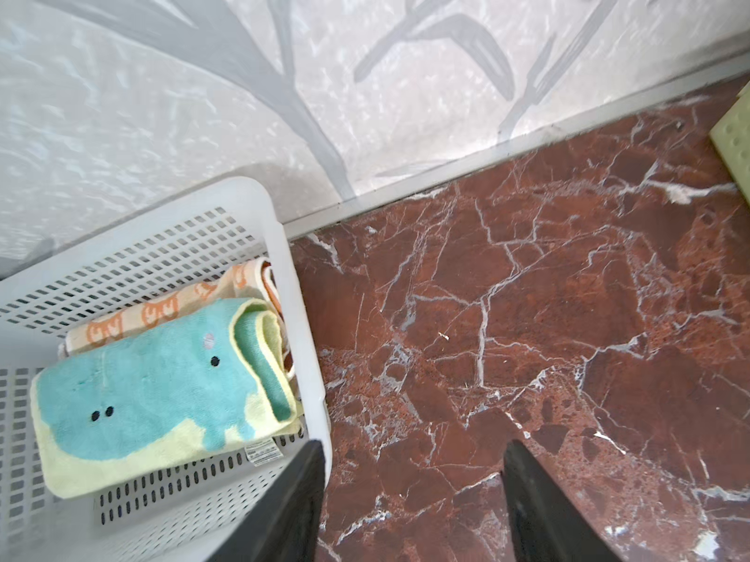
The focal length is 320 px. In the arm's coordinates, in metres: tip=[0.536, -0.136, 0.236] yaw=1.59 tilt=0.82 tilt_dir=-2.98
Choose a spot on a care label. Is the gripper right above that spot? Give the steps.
Care label: pixel (261, 451)
Going straight down, the gripper lands at: (446, 419)
Error right in the image: about -0.177 m
Error up in the image: about -0.026 m
Image right, in the arm's axes = (cos(yaw), sin(yaw)) = (cos(1.59), sin(1.59)) = (-0.019, 1.000)
Image up, in the arm's axes = (-sin(yaw), cos(yaw)) = (-1.000, -0.019)
Move = error right * image right + error up * image up = -0.177 * (-0.019, 1.000) + (-0.026) * (-1.000, -0.019) = (0.029, -0.177) m
New position = tip + move = (0.536, -0.136) + (0.029, -0.177) = (0.565, -0.313) m
Distance to move = sqrt(0.029^2 + (-0.177)^2) = 0.179 m
Lined up (within 0.02 m)? 0.179 >= 0.02, so no
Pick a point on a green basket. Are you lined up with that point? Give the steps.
Green basket: pixel (749, 143)
Going straight down, the gripper lands at: (446, 419)
Error right in the image: about 0.297 m
Error up in the image: about 0.228 m
Image right, in the arm's axes = (cos(yaw), sin(yaw)) = (cos(1.59), sin(1.59)) = (-0.019, 1.000)
Image up, in the arm's axes = (-sin(yaw), cos(yaw)) = (-1.000, -0.019)
Move = error right * image right + error up * image up = 0.297 * (-0.019, 1.000) + 0.228 * (-1.000, -0.019) = (-0.234, 0.293) m
New position = tip + move = (0.536, -0.136) + (-0.234, 0.293) = (0.302, 0.157) m
Distance to move = sqrt((-0.234)^2 + 0.293^2) = 0.375 m
Lined up (within 0.02 m)? 0.375 >= 0.02, so no
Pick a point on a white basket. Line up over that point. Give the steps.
White basket: pixel (177, 247)
Going straight down, the gripper lands at: (446, 419)
Error right in the image: about -0.254 m
Error up in the image: about 0.151 m
Image right, in the arm's axes = (cos(yaw), sin(yaw)) = (cos(1.59), sin(1.59)) = (-0.019, 1.000)
Image up, in the arm's axes = (-sin(yaw), cos(yaw)) = (-1.000, -0.019)
Move = error right * image right + error up * image up = -0.254 * (-0.019, 1.000) + 0.151 * (-1.000, -0.019) = (-0.146, -0.257) m
New position = tip + move = (0.536, -0.136) + (-0.146, -0.257) = (0.390, -0.393) m
Distance to move = sqrt((-0.146)^2 + (-0.257)^2) = 0.296 m
Already lined up (within 0.02 m)? 0.296 >= 0.02, so no
